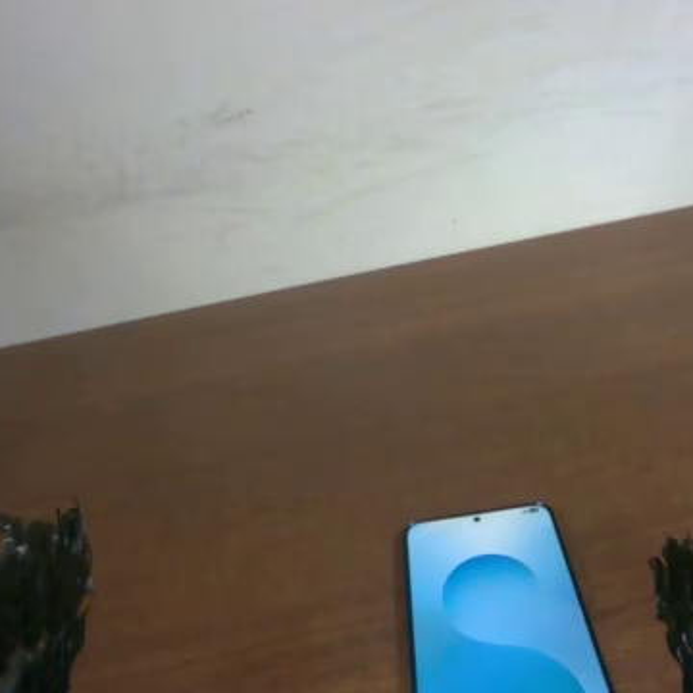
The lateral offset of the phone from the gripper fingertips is 51 millimeters to the right.
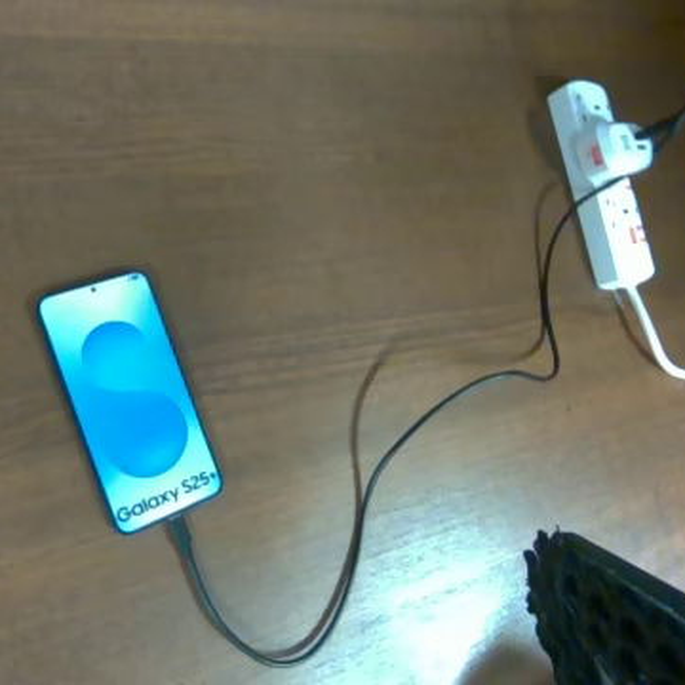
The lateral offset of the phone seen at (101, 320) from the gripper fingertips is 100 millimeters to the left.
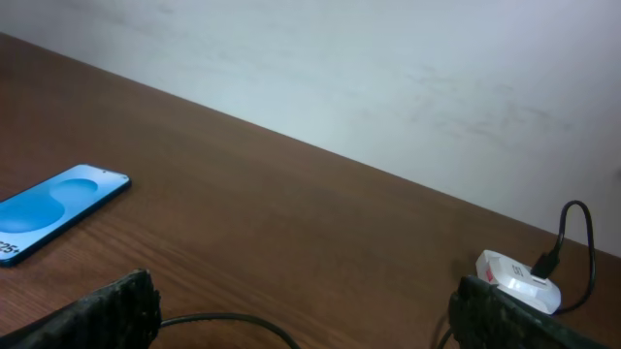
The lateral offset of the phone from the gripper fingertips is 270 millimeters to the left.
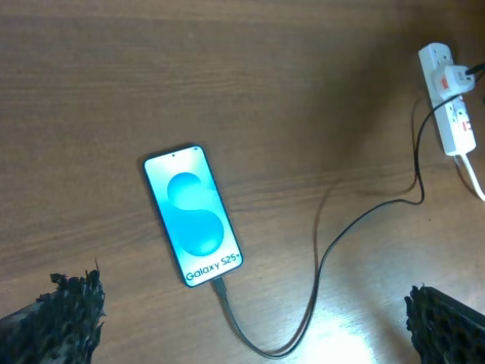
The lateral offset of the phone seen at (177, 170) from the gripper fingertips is 100 millimeters to the left.
